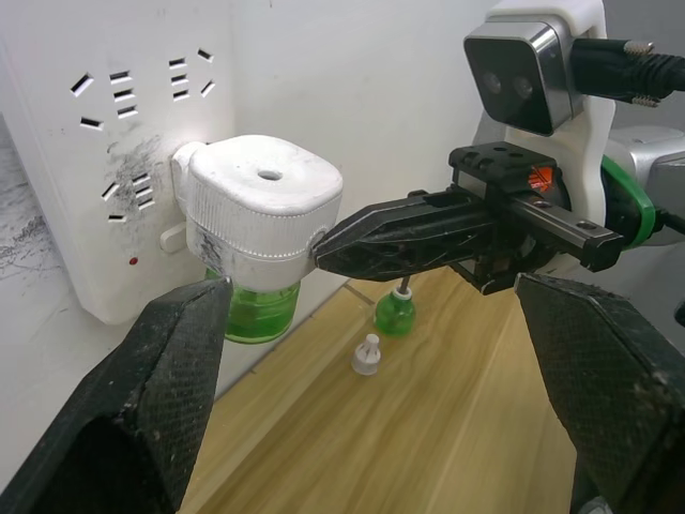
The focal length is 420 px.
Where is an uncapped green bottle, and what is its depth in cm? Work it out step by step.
Position in the image: (394, 315)
Opposite edges: (376, 312), (414, 312)
Size in the image = 414 - 376 = 38 px
Physical size ≈ 4.0 cm
Distance from the camera = focal length × physical size / size in the image = 420 × 4.0 / 38 = 44.2 cm
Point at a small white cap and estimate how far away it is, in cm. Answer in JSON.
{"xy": [365, 356], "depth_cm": 39.4}
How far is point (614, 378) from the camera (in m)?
0.067
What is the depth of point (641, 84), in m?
0.124
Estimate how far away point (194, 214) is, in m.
0.159
